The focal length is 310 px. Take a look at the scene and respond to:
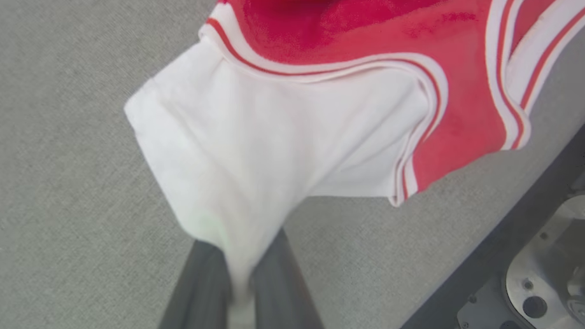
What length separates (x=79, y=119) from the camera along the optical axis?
0.216 m

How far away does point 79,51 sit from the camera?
221 mm

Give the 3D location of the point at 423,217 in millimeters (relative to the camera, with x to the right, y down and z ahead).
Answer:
(87, 36, 220)

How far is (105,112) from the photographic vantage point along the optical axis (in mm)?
215

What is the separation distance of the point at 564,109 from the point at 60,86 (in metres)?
0.366

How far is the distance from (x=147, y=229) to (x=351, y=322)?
156 mm

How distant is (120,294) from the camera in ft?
0.683

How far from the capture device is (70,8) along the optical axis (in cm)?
22.5

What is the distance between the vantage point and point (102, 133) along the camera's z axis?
21.5 centimetres

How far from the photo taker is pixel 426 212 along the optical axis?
22.0 centimetres

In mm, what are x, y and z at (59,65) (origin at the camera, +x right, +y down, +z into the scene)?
(-183, -79, 221)

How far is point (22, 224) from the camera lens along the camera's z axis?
213 mm

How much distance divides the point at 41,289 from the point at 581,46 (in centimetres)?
42.6

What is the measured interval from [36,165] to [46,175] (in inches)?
0.49

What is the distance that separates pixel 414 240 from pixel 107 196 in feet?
0.713

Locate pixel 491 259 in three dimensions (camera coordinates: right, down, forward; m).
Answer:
(0.135, 0.065, 0.225)

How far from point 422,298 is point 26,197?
11.80 inches

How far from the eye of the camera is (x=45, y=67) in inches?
8.74
